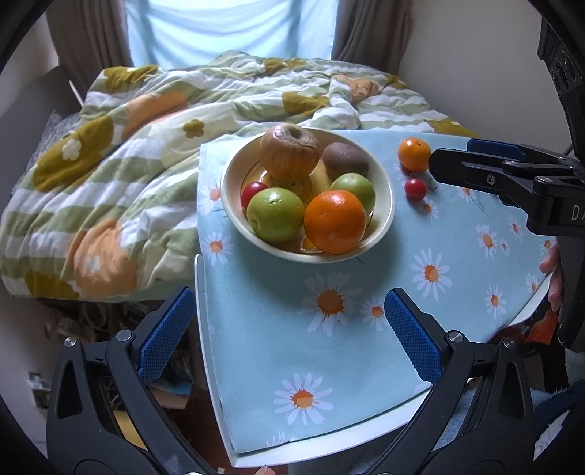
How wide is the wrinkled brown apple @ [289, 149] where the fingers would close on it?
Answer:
Best guess: 2.7 inches.
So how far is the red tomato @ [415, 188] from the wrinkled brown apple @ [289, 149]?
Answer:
It comes to 7.1 inches.
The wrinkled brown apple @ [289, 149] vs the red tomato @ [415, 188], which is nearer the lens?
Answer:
The wrinkled brown apple.
